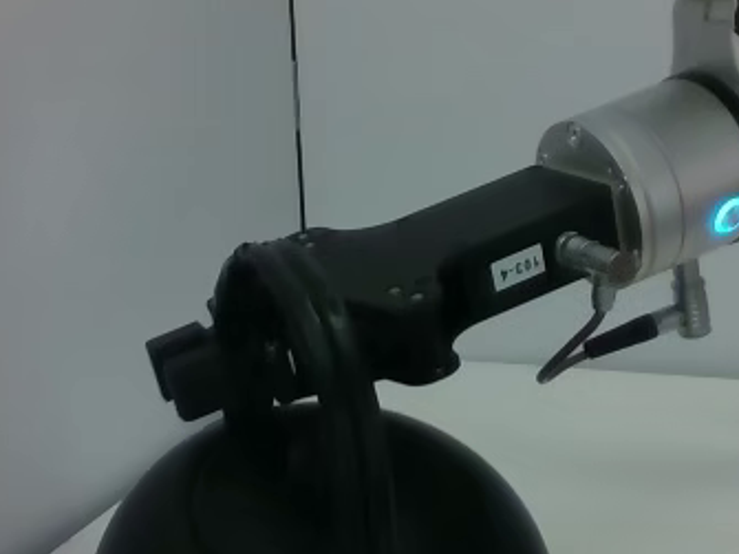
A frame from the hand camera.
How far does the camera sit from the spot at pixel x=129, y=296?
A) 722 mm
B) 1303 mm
A
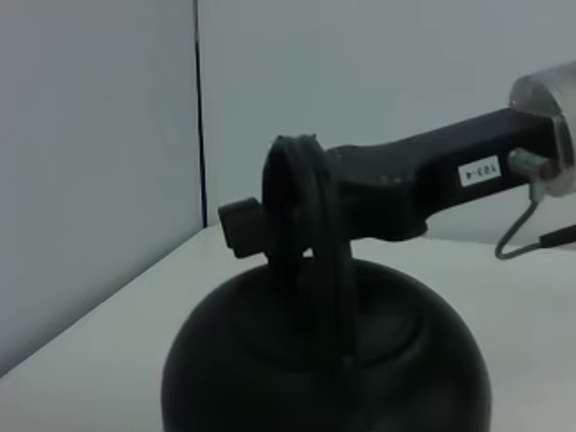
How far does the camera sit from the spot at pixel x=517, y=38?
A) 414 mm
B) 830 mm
B
